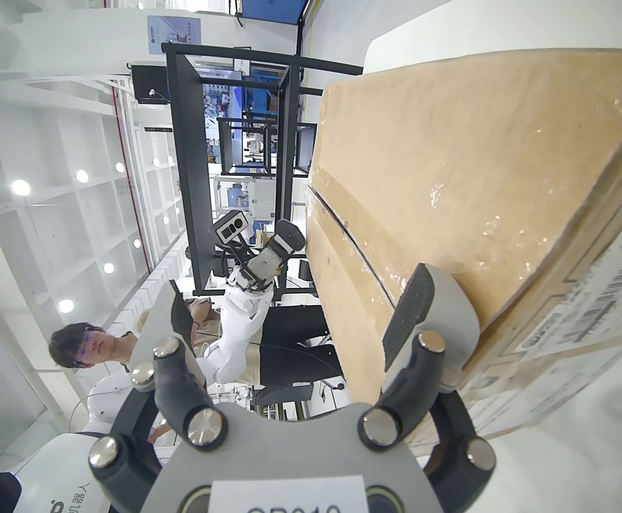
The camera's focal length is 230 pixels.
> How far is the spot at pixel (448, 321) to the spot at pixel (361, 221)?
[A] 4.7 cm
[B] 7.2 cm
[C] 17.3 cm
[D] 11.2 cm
D
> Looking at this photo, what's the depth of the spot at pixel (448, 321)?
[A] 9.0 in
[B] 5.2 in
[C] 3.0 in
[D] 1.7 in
C
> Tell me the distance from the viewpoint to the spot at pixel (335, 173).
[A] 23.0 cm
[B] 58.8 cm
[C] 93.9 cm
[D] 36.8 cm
A
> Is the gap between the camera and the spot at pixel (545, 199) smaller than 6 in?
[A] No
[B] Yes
B
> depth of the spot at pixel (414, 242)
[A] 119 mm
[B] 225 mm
A
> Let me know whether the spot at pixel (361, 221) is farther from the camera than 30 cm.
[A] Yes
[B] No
B
